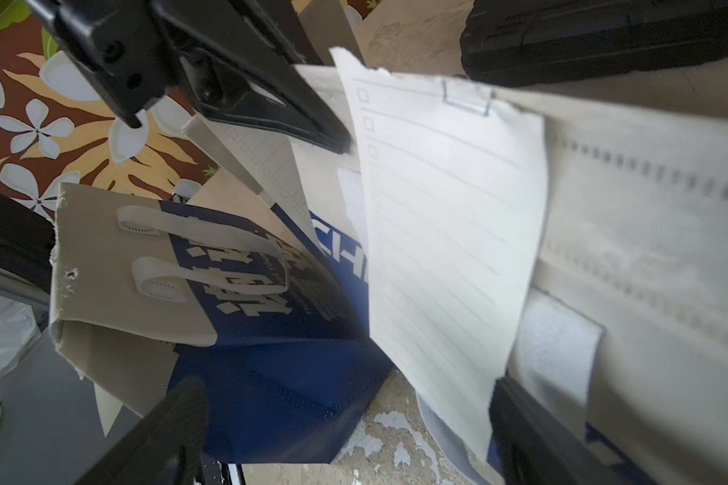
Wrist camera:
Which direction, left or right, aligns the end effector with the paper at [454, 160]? Looks like right.
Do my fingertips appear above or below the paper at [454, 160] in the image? In the image, the fingertips are below the paper at [454, 160].
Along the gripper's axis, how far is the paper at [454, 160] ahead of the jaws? About 0.7 in along the axis.
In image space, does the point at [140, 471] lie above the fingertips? No.
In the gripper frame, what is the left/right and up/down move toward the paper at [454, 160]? The gripper should go 1.0 in right and 2.2 in up.
